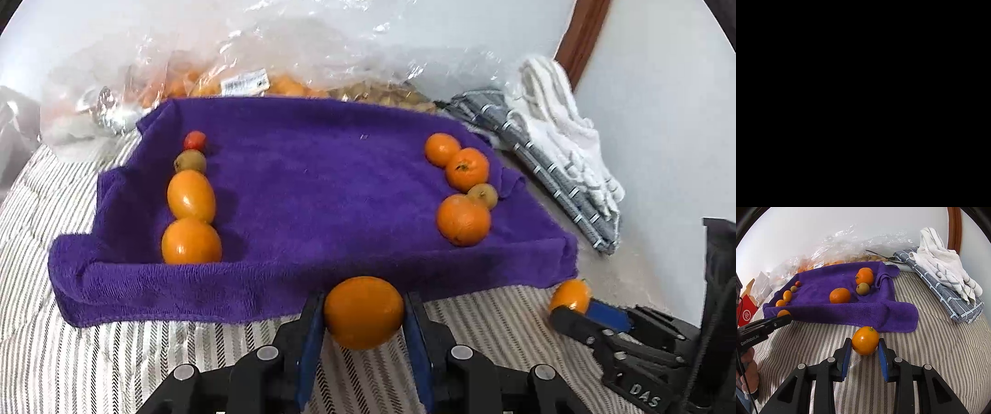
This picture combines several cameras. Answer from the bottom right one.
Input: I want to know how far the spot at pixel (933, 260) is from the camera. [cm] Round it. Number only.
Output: 18
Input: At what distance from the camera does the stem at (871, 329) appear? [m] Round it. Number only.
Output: 0.11
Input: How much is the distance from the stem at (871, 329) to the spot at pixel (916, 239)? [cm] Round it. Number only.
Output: 38
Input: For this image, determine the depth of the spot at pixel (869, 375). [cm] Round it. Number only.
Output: 10
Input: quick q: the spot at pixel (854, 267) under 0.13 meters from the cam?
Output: No
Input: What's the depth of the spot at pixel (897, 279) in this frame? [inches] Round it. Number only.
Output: 10
